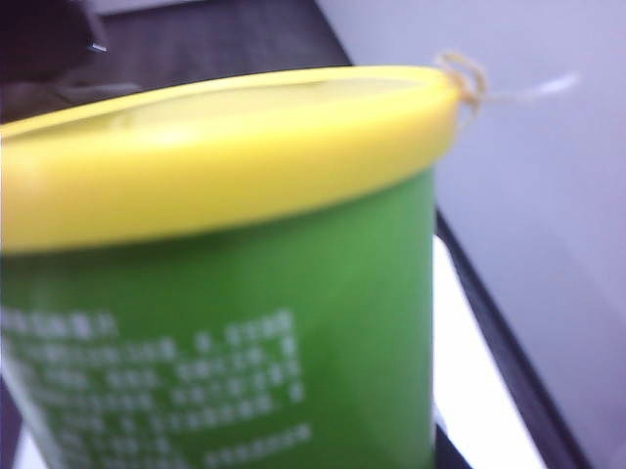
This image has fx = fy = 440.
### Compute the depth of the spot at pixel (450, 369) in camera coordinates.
approximately 43.9 cm

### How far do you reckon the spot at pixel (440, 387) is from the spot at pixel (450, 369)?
approximately 2.2 cm

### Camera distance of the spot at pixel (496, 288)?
approximately 118.5 cm

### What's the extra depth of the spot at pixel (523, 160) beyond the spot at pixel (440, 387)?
approximately 47.1 cm

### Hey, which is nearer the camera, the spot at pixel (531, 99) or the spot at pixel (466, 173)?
the spot at pixel (531, 99)

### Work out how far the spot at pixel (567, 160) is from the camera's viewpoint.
approximately 76.6 cm

